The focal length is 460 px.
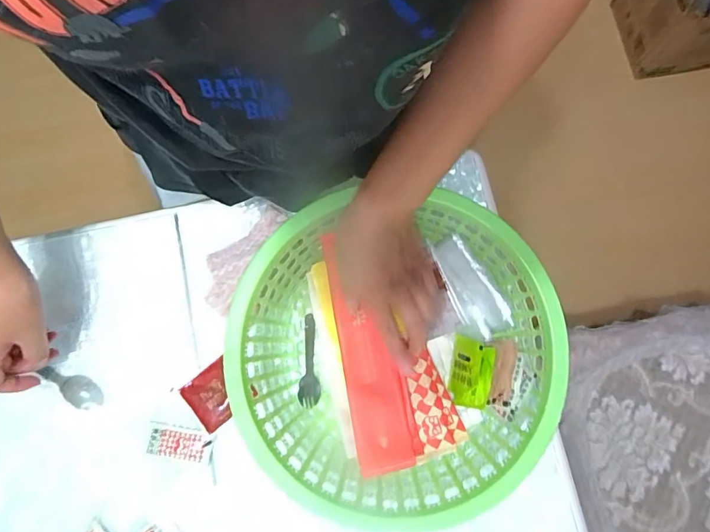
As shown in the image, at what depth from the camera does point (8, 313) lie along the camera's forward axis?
1.449 ft

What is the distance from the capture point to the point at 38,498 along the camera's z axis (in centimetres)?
51.2

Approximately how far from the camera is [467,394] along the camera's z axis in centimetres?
48.4

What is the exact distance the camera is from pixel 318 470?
465 mm

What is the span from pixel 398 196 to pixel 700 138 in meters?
1.835

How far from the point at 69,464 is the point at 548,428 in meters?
0.509

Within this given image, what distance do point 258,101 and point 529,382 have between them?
37.3 cm

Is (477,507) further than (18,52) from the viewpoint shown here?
No

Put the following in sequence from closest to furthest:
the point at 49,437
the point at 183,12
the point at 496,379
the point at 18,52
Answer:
the point at 183,12, the point at 496,379, the point at 49,437, the point at 18,52

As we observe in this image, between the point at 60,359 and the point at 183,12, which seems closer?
the point at 183,12

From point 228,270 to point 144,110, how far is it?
0.794ft

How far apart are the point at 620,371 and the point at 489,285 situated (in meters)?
0.510

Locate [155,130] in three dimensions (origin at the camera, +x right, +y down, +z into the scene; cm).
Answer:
(-14.5, -10.0, 33.6)

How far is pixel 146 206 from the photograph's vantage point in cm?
140.3

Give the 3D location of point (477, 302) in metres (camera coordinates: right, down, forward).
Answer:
(0.134, 0.038, 0.497)

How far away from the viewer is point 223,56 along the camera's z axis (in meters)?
0.248

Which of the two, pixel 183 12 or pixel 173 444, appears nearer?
pixel 183 12

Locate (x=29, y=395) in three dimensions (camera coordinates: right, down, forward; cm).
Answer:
(-36.5, 14.4, 53.5)

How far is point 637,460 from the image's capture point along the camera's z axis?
80.4 centimetres

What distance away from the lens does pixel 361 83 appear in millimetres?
280

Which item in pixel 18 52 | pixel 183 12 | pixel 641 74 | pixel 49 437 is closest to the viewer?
pixel 183 12

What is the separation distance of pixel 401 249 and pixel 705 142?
1.812 meters

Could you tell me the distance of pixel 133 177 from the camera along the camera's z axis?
53.92 inches
